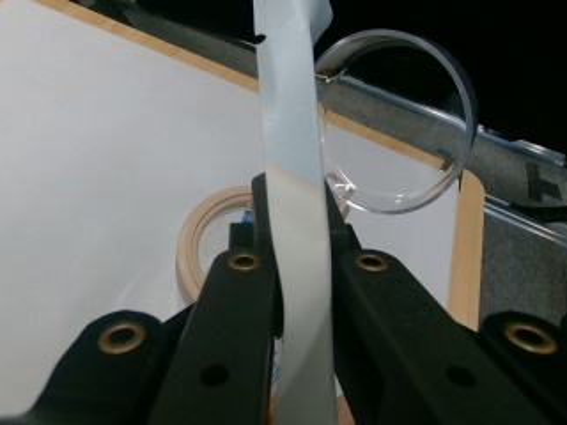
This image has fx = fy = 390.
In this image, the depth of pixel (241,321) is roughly 6.2 cm.
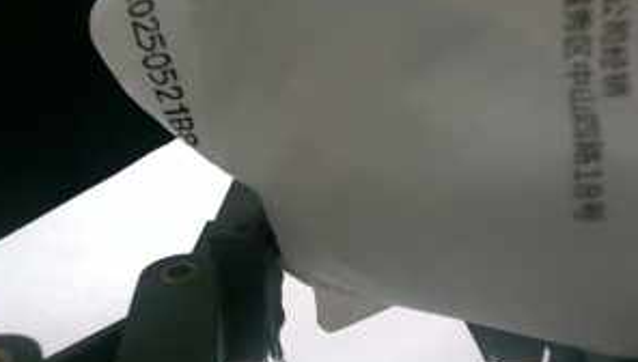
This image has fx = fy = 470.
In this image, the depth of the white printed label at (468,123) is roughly 5.5 cm.
